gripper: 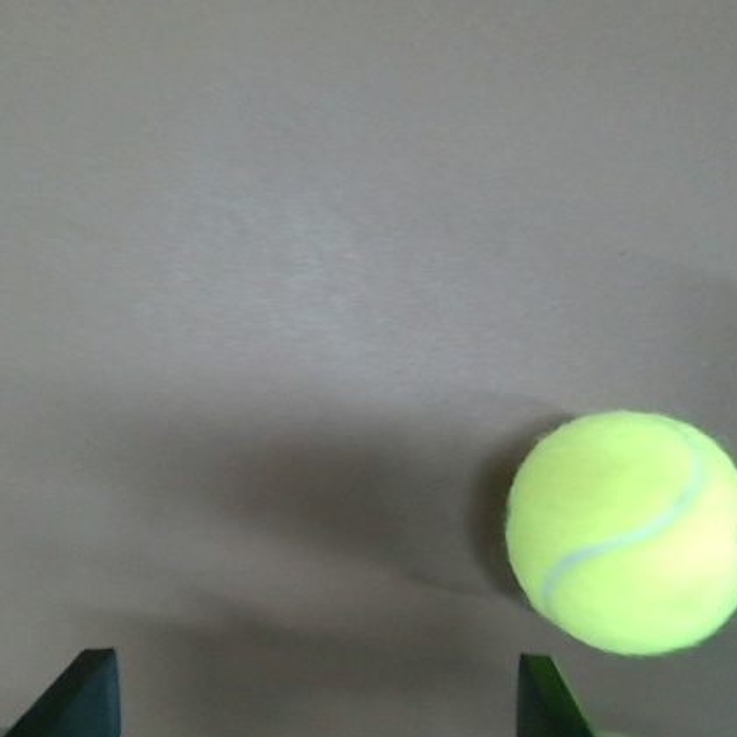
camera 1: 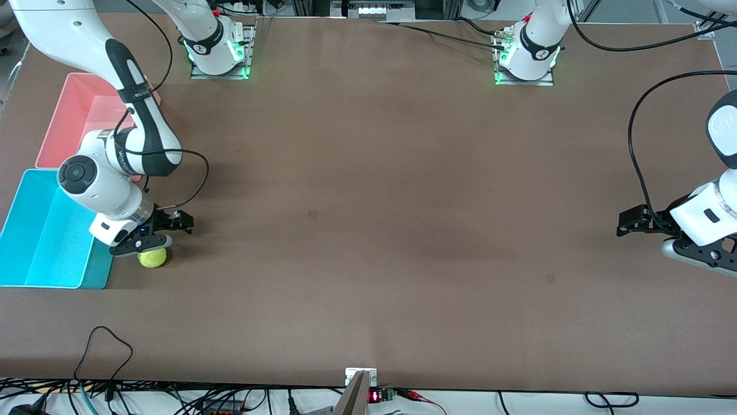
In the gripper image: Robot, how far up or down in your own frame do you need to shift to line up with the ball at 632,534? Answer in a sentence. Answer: In the wrist camera image, the vertical offset of the ball at 632,534 from the gripper's pointing line is 33 millimetres up.
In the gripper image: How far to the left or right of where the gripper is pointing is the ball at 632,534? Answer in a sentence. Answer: The sideways correction needed to align the end effector with the ball at 632,534 is 74 millimetres to the right.
